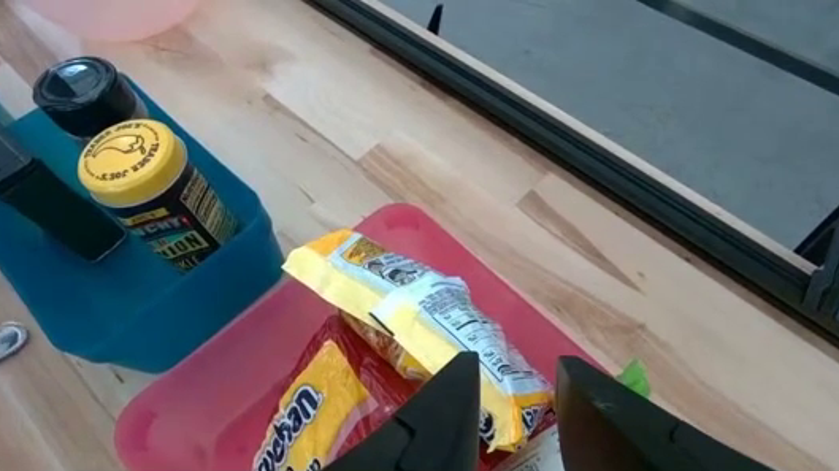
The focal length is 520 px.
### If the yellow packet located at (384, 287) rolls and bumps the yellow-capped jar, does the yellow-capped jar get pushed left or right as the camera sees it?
left

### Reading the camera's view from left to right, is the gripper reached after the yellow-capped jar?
yes

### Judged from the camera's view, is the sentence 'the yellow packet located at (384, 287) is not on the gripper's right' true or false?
true

